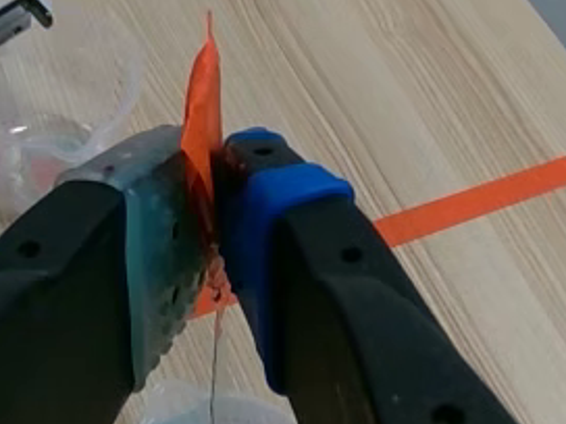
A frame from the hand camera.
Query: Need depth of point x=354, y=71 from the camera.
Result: The z-distance from the camera to point x=354, y=71 is 55.2 cm.
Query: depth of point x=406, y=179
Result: In camera coordinates, point x=406, y=179 has a depth of 51.7 cm.
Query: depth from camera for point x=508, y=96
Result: Point x=508, y=96 is at a depth of 56.9 cm.
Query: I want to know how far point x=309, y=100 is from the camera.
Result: By my estimate, point x=309, y=100 is 53.1 cm from the camera.
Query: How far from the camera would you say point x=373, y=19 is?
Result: From where the picture was taken, point x=373, y=19 is about 58.0 cm away.
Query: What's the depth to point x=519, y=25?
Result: Relative to the camera, point x=519, y=25 sits at a depth of 60.7 cm.
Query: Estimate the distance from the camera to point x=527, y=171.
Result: From the viewpoint of this photo, point x=527, y=171 is 54.0 cm away.
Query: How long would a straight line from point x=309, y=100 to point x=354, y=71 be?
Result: The segment joining point x=309, y=100 and point x=354, y=71 has a length of 4.4 cm.
